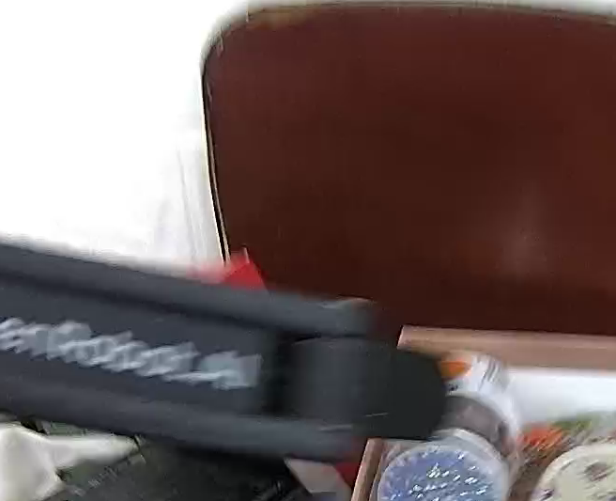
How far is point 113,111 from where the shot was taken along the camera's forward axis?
327 mm

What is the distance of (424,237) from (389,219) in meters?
0.017

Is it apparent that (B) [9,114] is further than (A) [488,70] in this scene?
Yes

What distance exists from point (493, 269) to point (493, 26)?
102 millimetres

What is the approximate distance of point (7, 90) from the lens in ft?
1.120

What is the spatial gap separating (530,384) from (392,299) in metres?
0.075

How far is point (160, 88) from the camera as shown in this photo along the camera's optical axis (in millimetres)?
314

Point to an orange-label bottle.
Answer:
[447,492]

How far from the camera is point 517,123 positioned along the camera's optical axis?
0.845 ft

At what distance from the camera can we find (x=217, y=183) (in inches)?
12.30

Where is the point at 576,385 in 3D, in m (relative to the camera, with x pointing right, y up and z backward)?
(0.105, -0.053, -0.258)

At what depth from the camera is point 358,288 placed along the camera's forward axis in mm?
312

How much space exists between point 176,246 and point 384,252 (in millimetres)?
110

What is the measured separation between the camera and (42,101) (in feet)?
1.106

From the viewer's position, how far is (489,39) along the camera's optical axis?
9.72 inches

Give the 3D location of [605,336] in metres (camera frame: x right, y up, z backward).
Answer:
(0.128, -0.036, -0.284)
